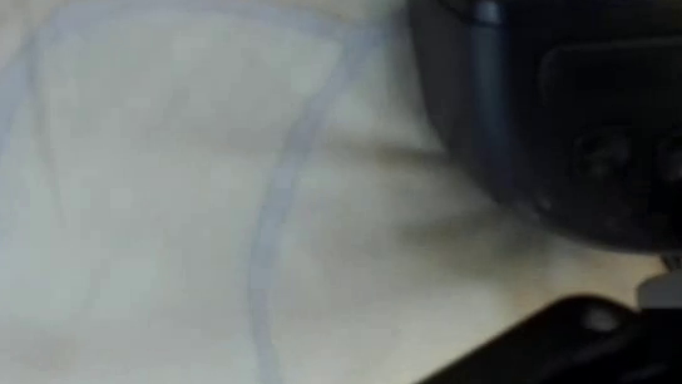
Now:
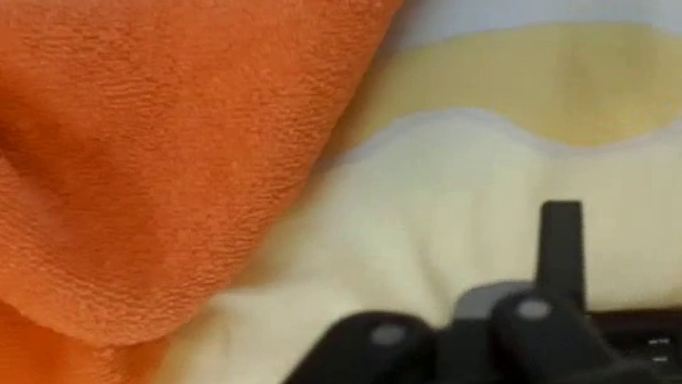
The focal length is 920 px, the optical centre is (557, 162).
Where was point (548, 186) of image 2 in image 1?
out of view
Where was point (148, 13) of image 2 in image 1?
out of view
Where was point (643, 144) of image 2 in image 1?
out of view
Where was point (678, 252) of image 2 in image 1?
out of view
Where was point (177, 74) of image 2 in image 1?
out of view
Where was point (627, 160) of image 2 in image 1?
out of view
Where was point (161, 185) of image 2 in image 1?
out of view
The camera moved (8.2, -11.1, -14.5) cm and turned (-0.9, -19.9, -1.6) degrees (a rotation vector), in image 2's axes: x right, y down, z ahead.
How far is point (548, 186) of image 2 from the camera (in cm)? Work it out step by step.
Match in image 1: out of view, so can't triangulate
Depth by eye ≈ 29.1 cm
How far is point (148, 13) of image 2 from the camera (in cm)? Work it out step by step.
Match in image 1: out of view, so can't triangulate
Depth by eye ≈ 26.2 cm
